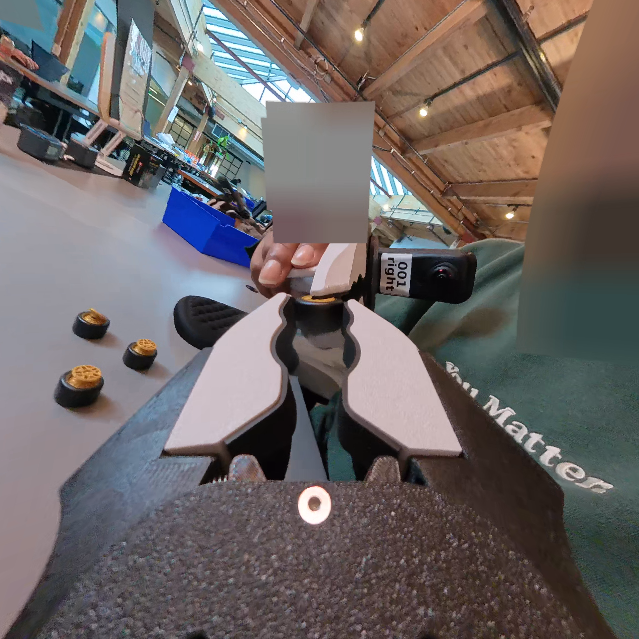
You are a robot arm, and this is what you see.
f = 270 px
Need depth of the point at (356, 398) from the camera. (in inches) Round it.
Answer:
3
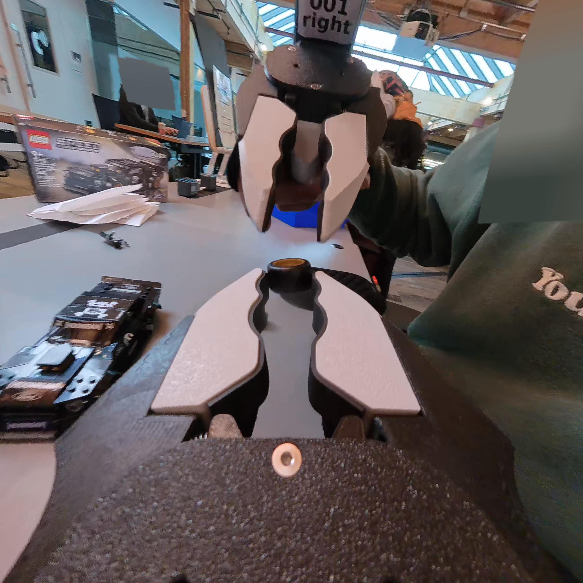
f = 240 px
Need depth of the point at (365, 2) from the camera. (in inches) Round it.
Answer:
6
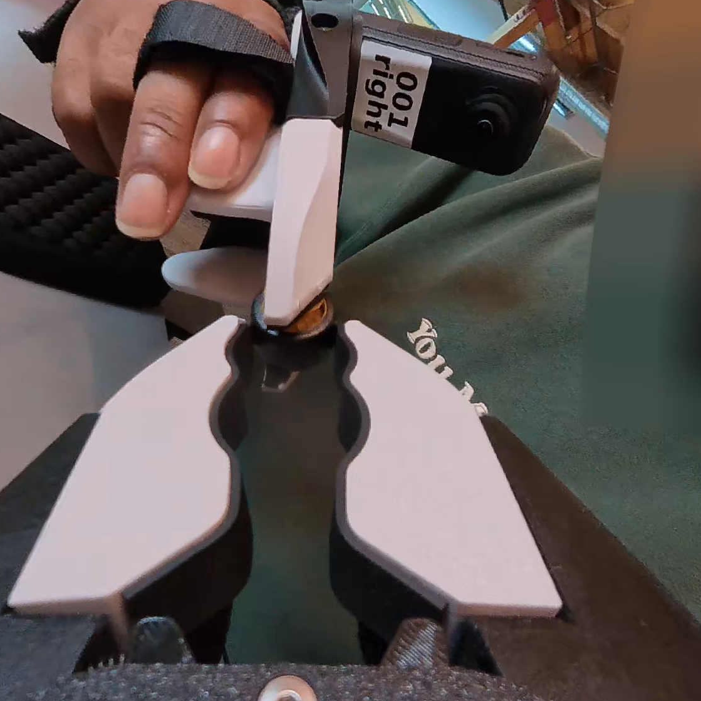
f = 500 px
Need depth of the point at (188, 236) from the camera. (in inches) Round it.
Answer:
18
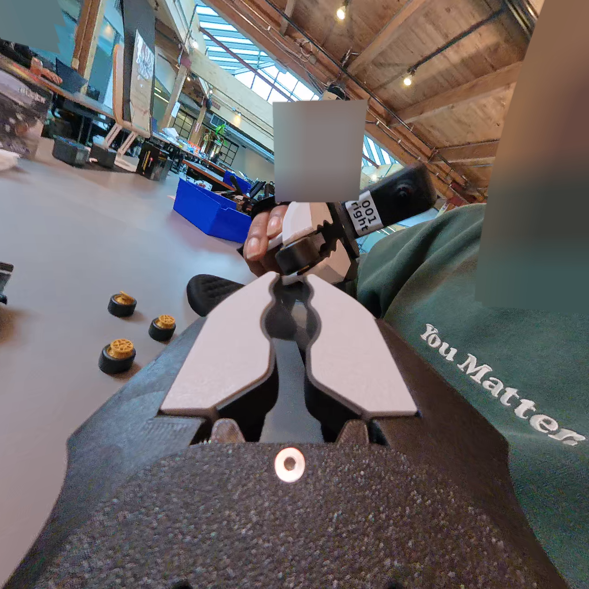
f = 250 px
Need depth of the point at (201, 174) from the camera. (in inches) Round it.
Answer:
105
